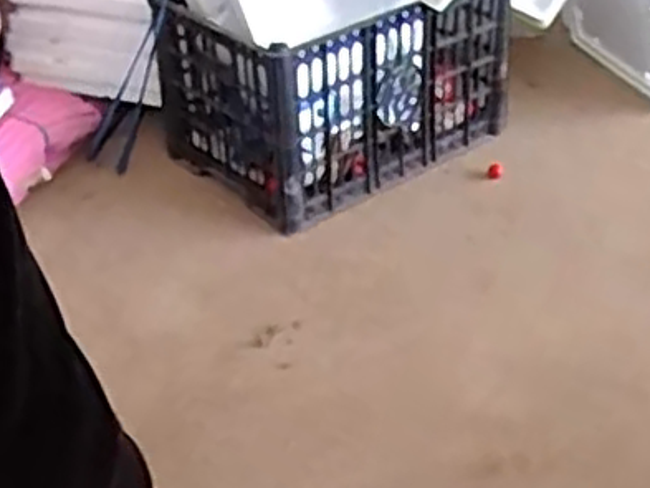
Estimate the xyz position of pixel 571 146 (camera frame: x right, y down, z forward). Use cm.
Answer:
(41.3, -16.3, 168.7)

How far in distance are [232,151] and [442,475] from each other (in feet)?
2.157

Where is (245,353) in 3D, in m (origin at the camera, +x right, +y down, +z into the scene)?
(-0.099, 0.136, 1.269)

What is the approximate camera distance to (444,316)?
4.223ft

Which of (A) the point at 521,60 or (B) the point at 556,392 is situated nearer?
(B) the point at 556,392

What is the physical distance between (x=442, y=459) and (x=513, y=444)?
0.082 meters

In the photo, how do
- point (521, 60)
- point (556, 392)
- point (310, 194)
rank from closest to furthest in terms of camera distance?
point (556, 392), point (310, 194), point (521, 60)

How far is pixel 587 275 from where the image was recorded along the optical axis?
1.406 metres

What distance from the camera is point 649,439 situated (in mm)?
1116

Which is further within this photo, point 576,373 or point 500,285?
point 500,285

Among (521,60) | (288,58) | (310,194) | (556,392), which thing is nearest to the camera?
(556,392)

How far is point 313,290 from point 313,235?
5.06 inches

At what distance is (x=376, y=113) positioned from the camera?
1524mm

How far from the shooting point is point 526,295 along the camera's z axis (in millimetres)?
1330

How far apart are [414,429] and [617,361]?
26.4cm

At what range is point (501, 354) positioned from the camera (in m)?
1.231

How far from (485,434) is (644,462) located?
6.80 inches

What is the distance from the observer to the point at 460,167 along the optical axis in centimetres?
159.8

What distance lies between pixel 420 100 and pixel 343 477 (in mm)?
691

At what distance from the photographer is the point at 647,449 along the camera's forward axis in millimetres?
1107

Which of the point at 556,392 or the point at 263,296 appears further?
the point at 263,296

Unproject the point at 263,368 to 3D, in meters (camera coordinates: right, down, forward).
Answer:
(-0.075, 0.152, 1.245)

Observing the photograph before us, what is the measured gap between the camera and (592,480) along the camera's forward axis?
108.4 centimetres
